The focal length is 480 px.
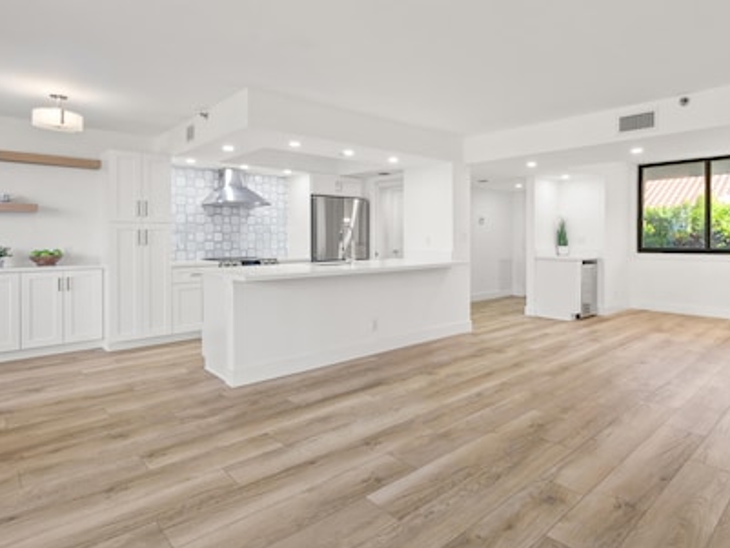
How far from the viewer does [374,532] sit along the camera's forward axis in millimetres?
2032

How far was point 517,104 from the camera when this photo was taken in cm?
442

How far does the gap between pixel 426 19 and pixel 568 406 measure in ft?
9.07

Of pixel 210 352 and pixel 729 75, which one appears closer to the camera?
pixel 729 75

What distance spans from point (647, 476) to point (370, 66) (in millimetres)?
3132

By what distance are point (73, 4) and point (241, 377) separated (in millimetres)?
2802

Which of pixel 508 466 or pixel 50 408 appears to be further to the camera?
pixel 50 408

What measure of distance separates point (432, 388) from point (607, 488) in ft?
5.44

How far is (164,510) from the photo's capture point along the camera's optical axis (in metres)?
2.25

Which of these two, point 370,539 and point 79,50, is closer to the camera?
point 370,539

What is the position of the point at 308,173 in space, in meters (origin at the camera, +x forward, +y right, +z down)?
(7.19, -0.83, -1.54)

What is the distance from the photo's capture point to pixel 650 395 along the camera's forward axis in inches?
140

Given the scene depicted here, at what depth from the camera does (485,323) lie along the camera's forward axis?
6.66m

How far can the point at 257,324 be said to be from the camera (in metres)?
4.18

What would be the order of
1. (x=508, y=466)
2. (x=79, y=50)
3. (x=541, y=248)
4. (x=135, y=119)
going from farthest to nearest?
1. (x=541, y=248)
2. (x=135, y=119)
3. (x=79, y=50)
4. (x=508, y=466)

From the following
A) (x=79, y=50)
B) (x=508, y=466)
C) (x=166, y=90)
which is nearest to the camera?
(x=508, y=466)

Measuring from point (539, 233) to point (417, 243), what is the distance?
2676mm

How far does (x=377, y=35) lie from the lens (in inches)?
117

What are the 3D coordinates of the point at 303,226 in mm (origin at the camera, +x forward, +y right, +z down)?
(7409, -934, -761)

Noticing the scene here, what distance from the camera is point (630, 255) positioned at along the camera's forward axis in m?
7.64

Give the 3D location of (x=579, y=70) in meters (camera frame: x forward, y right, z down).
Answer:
(3.49, 1.67, -1.59)

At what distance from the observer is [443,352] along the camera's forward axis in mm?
5001

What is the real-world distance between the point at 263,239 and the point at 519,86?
184 inches
